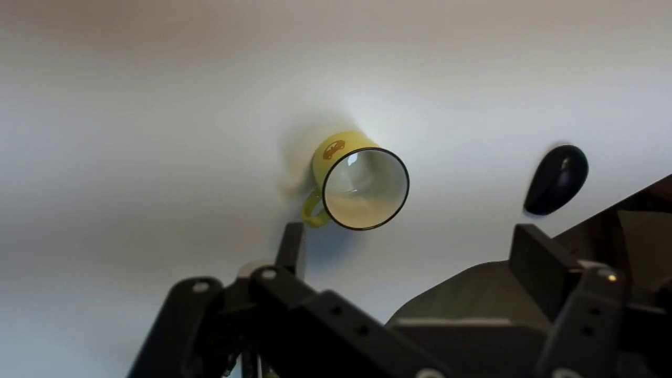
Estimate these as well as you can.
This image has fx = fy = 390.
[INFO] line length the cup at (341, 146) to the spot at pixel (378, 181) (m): 0.09
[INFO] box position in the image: Not in view.
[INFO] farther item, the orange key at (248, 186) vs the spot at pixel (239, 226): Not in this picture.
